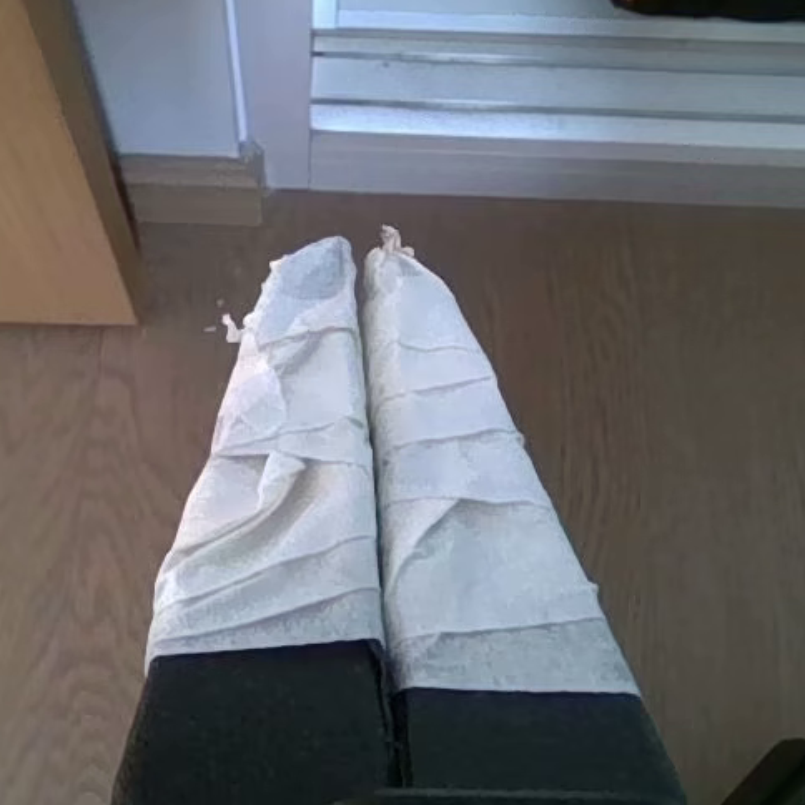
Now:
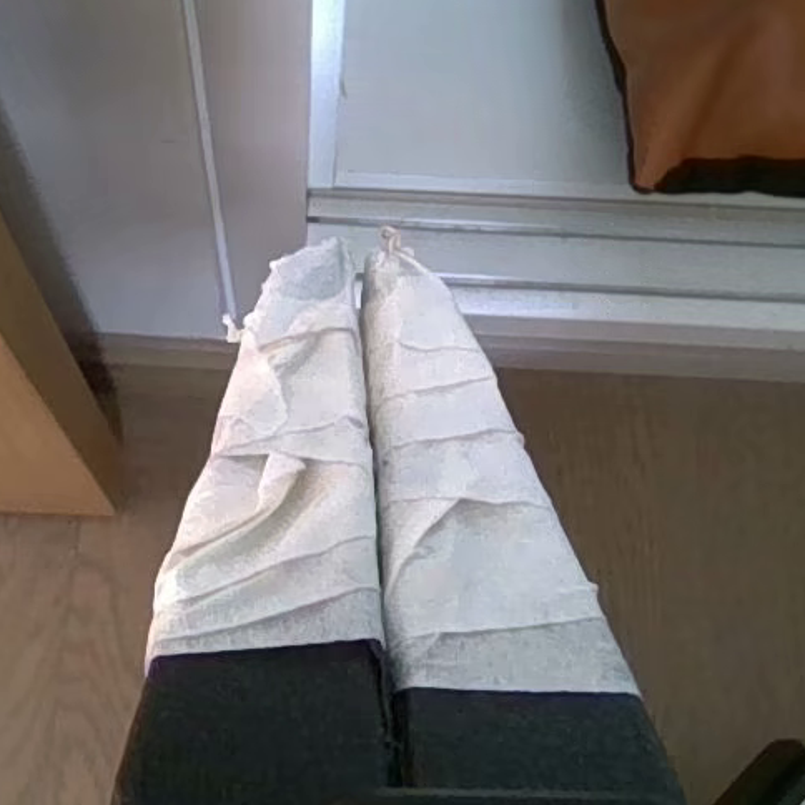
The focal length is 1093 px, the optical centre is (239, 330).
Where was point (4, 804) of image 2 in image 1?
[34, 579]
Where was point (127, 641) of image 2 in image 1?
[146, 437]
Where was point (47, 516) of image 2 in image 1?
[71, 330]
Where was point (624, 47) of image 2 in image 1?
out of view
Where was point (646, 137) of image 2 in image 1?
out of view
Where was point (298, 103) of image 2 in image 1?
out of view
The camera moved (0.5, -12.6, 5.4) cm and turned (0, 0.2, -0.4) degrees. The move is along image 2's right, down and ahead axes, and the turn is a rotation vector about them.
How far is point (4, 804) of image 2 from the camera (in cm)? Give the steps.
In image 1: (34, 579)
Lens distortion: small
Without the rotation = (34, 579) rotated by (0, -0.2, 0.4) degrees = (28, 578)
Parallax in y = 578 - 804 = -226 px
Pixels from centre = 578 - 330 = 248 px
Depth = (focal length * move down - pixels from centre * move ahead) / parallax = (1093 * (-12.6) - 248 * 5.4) / (-226) = (-13771.8 - 1339.2) / (-226) = -15111 / (-226) = 66.9 cm
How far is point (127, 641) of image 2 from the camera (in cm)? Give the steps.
In image 1: (146, 437)
Lens distortion: small
Without the rotation = (146, 437) rotated by (0, -0.2, 0.4) degrees = (141, 436)
Parallax in y = 436 - 641 = -205 px
Pixels from centre = 436 - 330 = 106 px
Depth = (focal length * move down - pixels from centre * move ahead) / parallax = (1093 * (-12.6) - 106 * 5.4) / (-205) = (-13771.8 - 572.4) / (-205) = -14344.2 / (-205) = 70.0 cm
